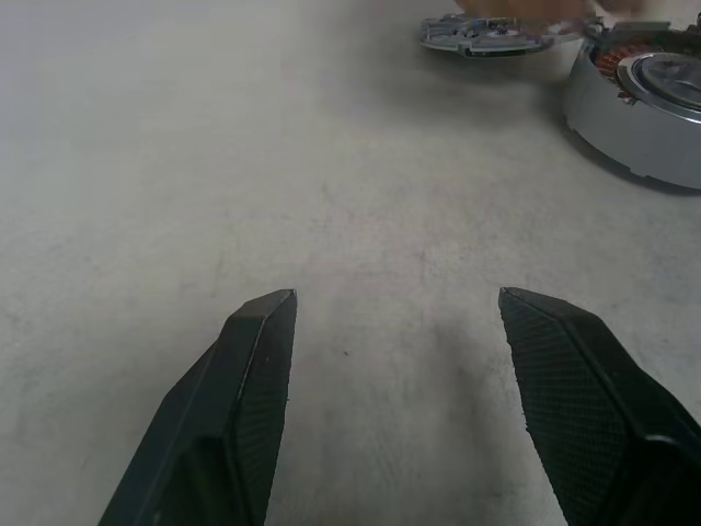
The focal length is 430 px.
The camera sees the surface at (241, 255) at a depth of 135 mm.
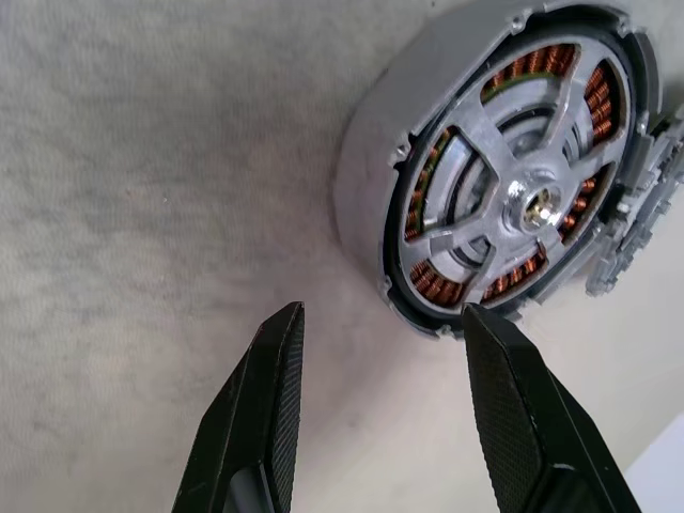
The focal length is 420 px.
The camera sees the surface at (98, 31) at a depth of 72 mm.
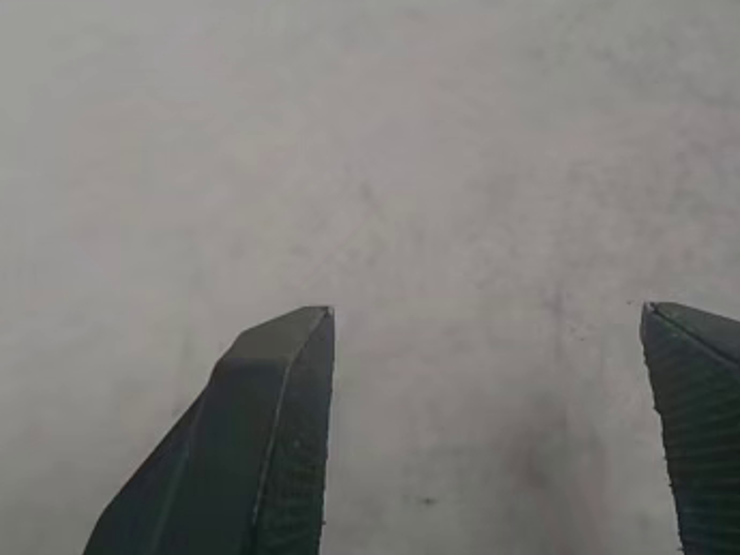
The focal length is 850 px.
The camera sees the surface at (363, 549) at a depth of 113 mm.
